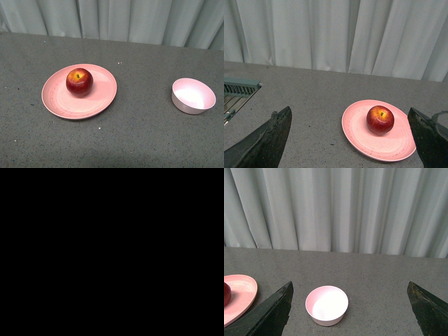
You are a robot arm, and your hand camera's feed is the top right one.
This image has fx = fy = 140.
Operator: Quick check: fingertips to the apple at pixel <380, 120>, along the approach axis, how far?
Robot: roughly 8.1 in
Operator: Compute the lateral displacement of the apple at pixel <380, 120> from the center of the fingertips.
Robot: right: 4.4 in
